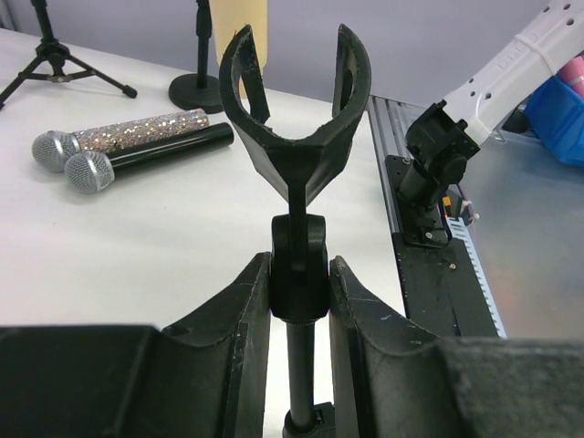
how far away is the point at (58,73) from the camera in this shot It's 546 mm away.
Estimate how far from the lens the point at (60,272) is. Roughly 369 mm.
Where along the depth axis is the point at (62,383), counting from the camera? About 31 mm.
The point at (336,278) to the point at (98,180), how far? I get 400 mm.
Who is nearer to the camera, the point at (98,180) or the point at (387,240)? Looks like the point at (98,180).
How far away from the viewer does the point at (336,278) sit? I'd say 114 mm.
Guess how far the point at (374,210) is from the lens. Estimated at 540 mm.
